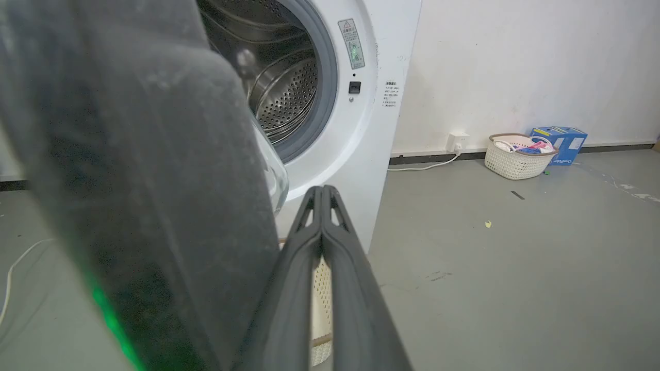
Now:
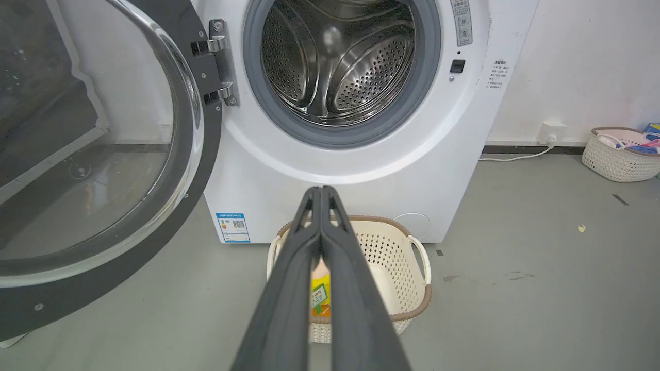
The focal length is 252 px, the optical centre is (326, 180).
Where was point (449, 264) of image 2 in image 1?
[377, 274]
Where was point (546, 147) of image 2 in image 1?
[454, 155]
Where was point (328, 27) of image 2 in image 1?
[241, 49]
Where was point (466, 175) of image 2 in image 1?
[378, 187]
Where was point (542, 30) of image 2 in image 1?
[439, 54]
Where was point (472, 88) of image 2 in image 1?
[370, 107]
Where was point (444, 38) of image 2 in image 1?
[339, 62]
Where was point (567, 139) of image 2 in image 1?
[471, 146]
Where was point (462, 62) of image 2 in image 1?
[358, 83]
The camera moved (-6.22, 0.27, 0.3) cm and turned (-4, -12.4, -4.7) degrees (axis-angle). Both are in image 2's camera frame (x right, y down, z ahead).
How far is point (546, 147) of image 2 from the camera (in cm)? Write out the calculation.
Match in image 1: (454, 155)
Lens distortion: too large to triangulate
Estimated depth ≈ 110.0 cm
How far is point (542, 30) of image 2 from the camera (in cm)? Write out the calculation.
Match in image 1: (439, 54)
Lens distortion: too large to triangulate
Estimated depth ≈ 84.7 cm
